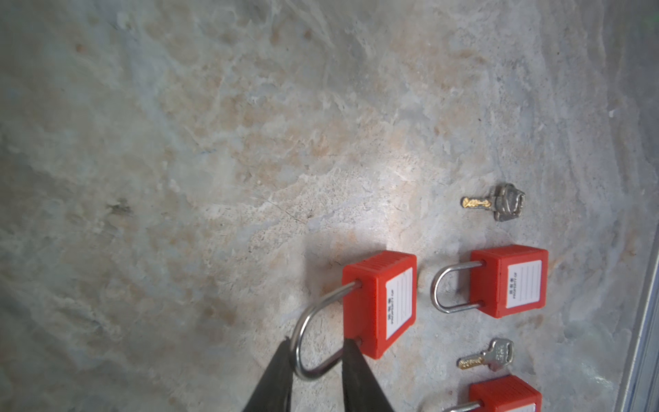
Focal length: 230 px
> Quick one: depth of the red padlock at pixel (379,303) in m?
0.105 m
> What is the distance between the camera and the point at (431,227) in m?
0.154 m
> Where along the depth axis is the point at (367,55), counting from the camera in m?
0.132 m
